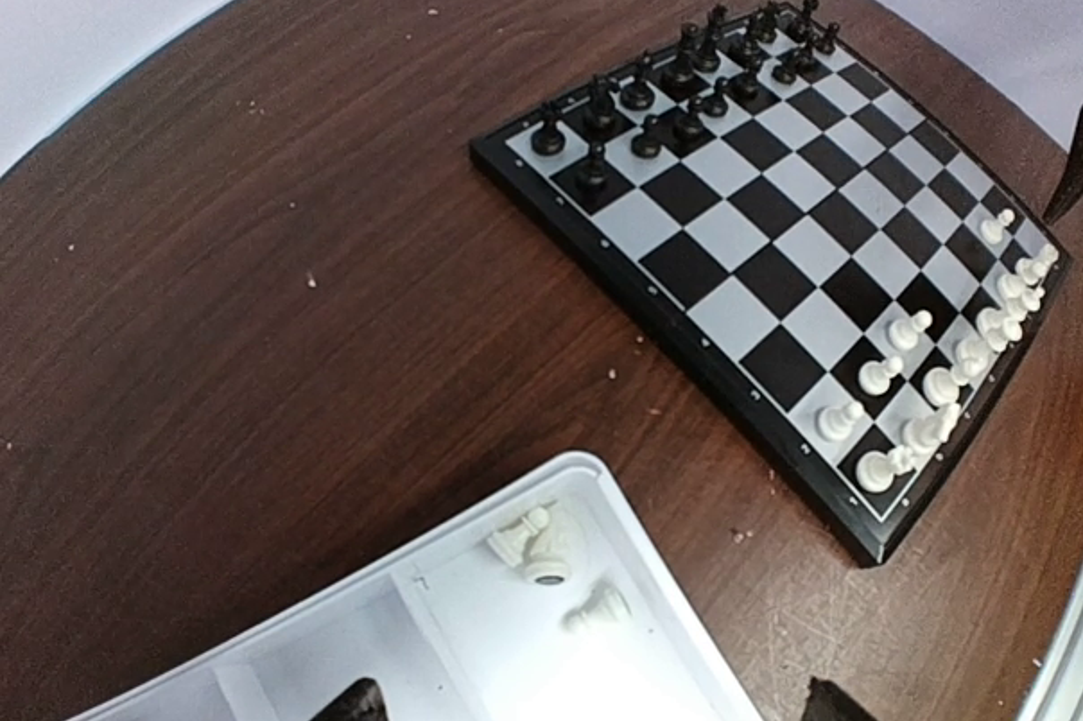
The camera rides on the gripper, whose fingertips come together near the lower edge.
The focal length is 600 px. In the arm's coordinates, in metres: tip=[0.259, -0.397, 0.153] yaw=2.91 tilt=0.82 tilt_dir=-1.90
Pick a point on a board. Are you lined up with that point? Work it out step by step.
Board: pixel (766, 248)
Going straight down, the gripper lands at: (559, 672)
Error right in the picture ≈ 0.096 m
Error up in the picture ≈ 0.191 m
Picture right, in the arm's axes = (cos(yaw), sin(yaw)) = (cos(2.91), sin(2.91)) = (-0.973, 0.230)
Picture up, in the arm's axes = (-sin(yaw), cos(yaw)) = (-0.230, -0.973)
Move = error right · picture right + error up · picture up = 0.096 · (-0.973, 0.230) + 0.191 · (-0.230, -0.973) = (-0.137, -0.164) m
New position = tip + move = (0.259, -0.397) + (-0.137, -0.164) = (0.122, -0.561) m
Length of the move = √((-0.137)² + (-0.164)²) = 0.214 m
Lined up (within 0.02 m)? 0.214 ≥ 0.02, so no
